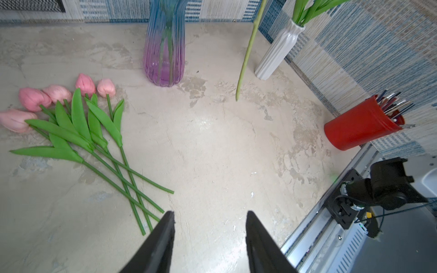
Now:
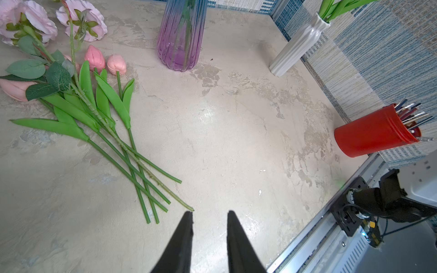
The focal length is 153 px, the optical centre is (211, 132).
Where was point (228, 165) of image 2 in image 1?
[219, 172]
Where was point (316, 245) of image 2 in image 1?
[312, 241]
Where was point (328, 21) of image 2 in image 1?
[302, 25]
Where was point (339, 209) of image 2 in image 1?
[333, 203]
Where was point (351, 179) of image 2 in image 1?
[344, 172]
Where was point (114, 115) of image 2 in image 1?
[106, 136]
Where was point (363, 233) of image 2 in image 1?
[360, 225]
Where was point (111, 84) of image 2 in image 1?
[102, 107]
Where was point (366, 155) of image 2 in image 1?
[358, 147]
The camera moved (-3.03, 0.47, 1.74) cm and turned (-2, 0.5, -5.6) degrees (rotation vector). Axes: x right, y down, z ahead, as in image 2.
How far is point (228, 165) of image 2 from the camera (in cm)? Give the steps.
In image 1: (219, 172)
Lens distortion: small
With the camera's turn undone = (219, 172) rotated by (2, -0.5, 5.6) degrees = (214, 167)
Disparity in x = 214 - 228 = -14 px
Pixels from centre = 214 - 211 = 3 px
Depth = (focal length * move right - pixels from centre * move ahead) / disparity = (153 * (-3.03) - 3 * 1.74) / (-14) = (-463.59 - 5.22) / (-14) = -468.81 / (-14) = 33.5 cm
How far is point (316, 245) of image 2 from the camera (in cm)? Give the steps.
In image 1: (312, 241)
Lens distortion: small, but non-square pixels can throw off triangulation
Depth by eye ~ 34.1 cm
